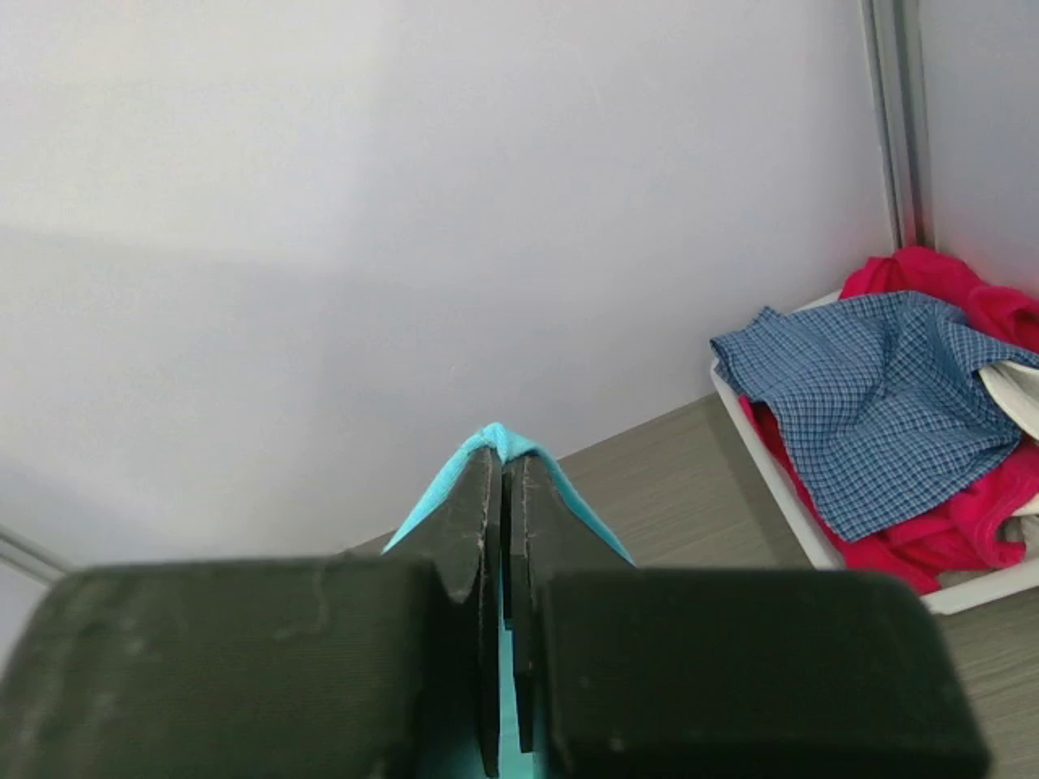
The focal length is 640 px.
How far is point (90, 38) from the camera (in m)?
0.512
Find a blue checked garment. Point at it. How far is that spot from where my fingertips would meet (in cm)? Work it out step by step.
Where the fingertips would meet: at (510, 465), depth: about 14.9 cm
Blue checked garment: at (874, 393), depth: about 58.4 cm
Forward = object depth - fingertip depth = 58.4 - 14.9 = 43.5 cm
Right of the fingertips: about 32.9 cm
Down from the fingertips: about -1.3 cm
Straight-line distance = sqrt(forward^2 + right^2 + down^2) = sqrt(43.5^2 + 32.9^2 + (-1.3)^2) = 54.6 cm
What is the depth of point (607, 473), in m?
0.816
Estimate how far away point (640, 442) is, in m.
0.824
